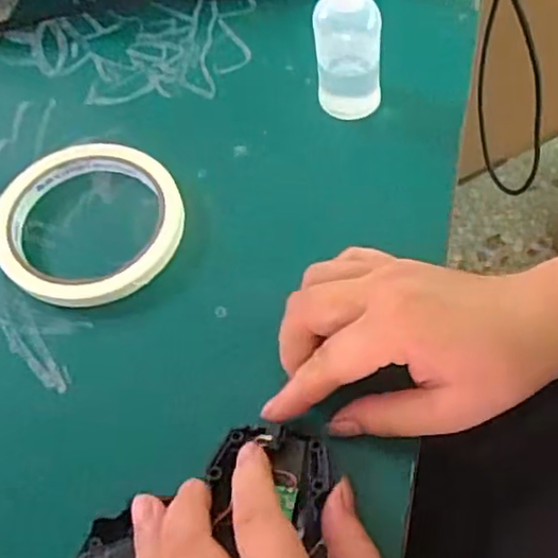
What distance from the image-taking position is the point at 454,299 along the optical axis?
283mm

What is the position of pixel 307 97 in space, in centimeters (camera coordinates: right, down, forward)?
(2.0, -11.1, 42.6)

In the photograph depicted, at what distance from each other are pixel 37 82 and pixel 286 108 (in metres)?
0.151

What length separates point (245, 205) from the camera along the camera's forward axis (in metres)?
0.391

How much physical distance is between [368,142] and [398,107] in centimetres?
3.2

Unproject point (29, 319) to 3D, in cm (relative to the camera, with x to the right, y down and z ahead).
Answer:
(-12.3, 2.2, 37.3)

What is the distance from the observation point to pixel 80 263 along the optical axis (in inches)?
15.26

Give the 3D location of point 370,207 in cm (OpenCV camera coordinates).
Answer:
(5.4, -4.1, 38.7)

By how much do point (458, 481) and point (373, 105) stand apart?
22.6cm

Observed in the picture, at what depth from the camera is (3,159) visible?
1.389 ft

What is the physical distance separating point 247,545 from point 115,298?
0.534 feet

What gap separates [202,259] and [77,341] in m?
0.074

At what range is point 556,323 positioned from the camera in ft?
0.935

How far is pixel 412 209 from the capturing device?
0.380 m

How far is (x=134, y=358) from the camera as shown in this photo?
36.7cm

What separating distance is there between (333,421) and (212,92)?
0.743 ft

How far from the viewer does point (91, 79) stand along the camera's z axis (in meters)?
0.448

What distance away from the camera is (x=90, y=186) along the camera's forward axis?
1.342 ft

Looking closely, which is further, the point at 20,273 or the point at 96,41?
the point at 96,41
